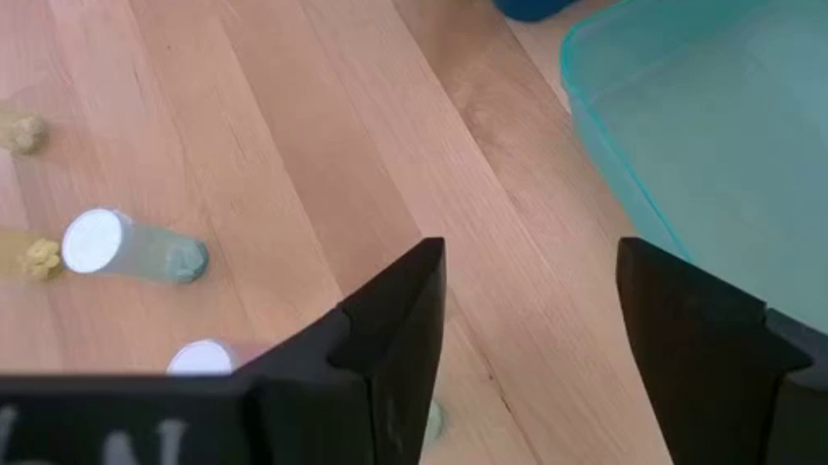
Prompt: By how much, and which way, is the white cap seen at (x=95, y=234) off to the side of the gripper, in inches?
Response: left 6.4

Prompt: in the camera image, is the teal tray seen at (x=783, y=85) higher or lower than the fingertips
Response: higher

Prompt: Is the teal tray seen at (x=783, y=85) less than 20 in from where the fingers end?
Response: yes

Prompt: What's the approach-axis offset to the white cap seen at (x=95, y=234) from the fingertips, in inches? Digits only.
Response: 3.5

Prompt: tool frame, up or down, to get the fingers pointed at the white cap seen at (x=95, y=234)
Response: down

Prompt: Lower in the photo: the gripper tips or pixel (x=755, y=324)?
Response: pixel (x=755, y=324)

